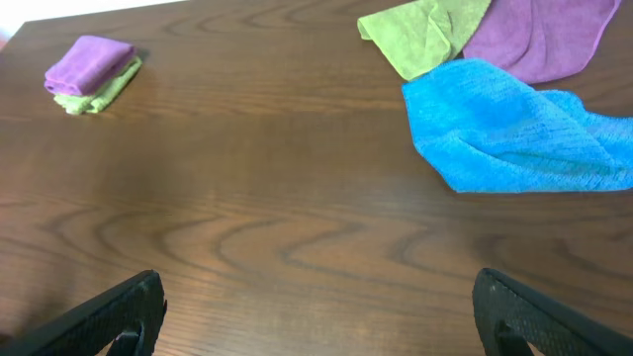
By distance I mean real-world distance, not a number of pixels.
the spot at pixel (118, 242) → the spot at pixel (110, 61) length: 0.355 m.
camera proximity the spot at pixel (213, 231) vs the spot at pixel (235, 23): The spot at pixel (213, 231).
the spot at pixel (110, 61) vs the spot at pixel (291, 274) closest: The spot at pixel (291, 274).
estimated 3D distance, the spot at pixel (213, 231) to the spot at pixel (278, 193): 0.104 m.
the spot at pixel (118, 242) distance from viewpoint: 0.468 m.
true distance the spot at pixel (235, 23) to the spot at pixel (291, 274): 0.527 m.
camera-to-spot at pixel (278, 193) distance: 0.448 m.
